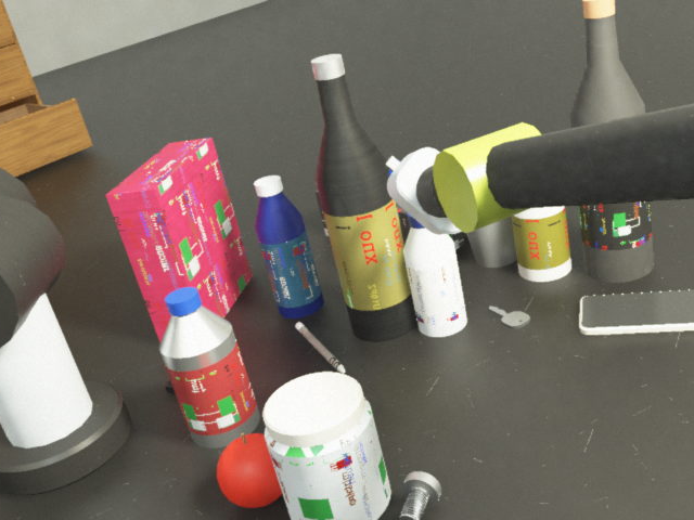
The estimated depth of the surface at (x=678, y=259) from the camera is 90.4 centimeters.
The bottle at (x=360, y=215) has a depth from the camera of 82.0 centimeters.
Seen from the camera, the surface at (x=72, y=119) lies at a depth of 186.7 centimeters.
In the depth comparison of the surface at (x=209, y=146) and the bolt at (x=419, y=495), the closer one is the bolt at (x=419, y=495).
From where the picture was taken, the surface at (x=629, y=228) is about 85.8 centimeters away.
From the viewpoint of this photo, the surface at (x=248, y=420) is 78.4 centimeters away.
